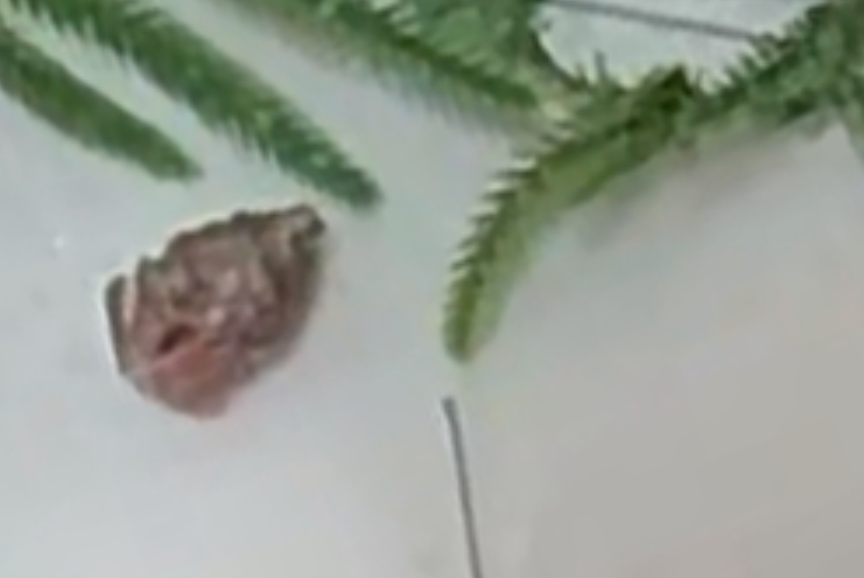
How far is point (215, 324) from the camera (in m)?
0.359
